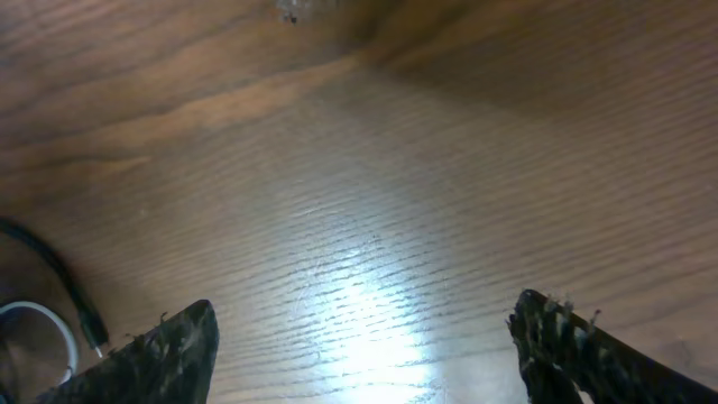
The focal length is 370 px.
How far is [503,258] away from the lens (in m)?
0.191

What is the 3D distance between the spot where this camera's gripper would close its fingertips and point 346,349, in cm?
12.9

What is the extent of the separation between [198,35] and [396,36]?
0.102 metres

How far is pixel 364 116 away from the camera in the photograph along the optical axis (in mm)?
185

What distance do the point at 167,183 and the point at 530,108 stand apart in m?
0.196

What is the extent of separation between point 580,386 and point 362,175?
0.441ft

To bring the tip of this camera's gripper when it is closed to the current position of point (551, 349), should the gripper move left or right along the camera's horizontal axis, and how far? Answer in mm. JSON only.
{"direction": "right", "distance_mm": 44}

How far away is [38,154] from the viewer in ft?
0.692

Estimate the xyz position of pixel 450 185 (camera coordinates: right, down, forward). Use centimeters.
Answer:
(4.9, -0.8, 18.7)

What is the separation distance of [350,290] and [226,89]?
0.128 metres

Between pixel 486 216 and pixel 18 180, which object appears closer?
pixel 486 216

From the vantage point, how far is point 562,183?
180 mm

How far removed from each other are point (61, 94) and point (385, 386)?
249mm

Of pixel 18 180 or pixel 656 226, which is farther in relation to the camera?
pixel 18 180

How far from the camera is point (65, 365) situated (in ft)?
0.787

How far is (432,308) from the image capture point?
0.201 m

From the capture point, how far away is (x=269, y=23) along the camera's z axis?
0.595 ft

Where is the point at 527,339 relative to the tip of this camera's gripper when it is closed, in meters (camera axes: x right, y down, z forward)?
(0.044, 0.001, -0.002)

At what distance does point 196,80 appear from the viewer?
19.1cm

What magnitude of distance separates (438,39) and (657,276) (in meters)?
0.163

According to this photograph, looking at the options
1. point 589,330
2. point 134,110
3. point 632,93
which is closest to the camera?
point 589,330

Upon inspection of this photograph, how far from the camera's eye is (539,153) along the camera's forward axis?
0.178 meters

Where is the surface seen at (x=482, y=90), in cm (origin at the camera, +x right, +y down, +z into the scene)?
(6.2, -5.3, 17.6)

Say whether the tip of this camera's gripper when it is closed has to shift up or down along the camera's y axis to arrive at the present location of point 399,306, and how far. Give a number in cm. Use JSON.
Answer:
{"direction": "down", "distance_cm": 2.5}

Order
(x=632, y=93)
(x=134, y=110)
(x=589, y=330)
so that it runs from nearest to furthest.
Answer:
(x=589, y=330) < (x=632, y=93) < (x=134, y=110)

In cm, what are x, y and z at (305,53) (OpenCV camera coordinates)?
(-2.5, -7.4, 18.2)

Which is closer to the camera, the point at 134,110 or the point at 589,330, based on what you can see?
the point at 589,330
